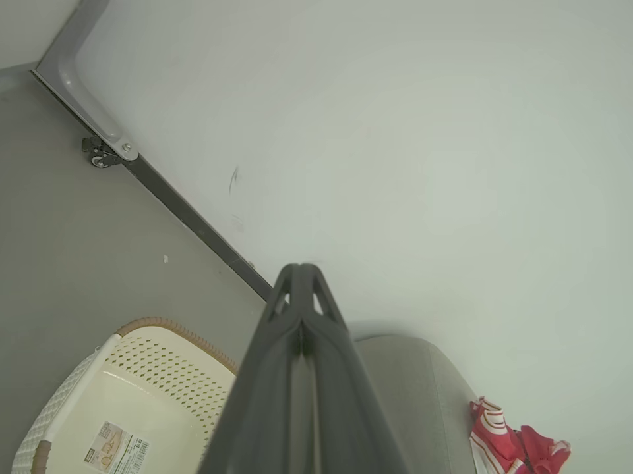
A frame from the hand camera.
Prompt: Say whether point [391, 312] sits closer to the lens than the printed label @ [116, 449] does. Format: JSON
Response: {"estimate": false}

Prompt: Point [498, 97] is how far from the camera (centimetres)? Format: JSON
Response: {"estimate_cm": 47.6}

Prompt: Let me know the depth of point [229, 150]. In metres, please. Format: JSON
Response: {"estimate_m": 0.578}

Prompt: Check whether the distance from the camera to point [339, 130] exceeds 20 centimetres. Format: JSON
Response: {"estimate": true}

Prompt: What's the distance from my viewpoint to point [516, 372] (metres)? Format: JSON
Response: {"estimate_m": 0.878}

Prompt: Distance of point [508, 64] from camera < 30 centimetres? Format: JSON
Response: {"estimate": false}

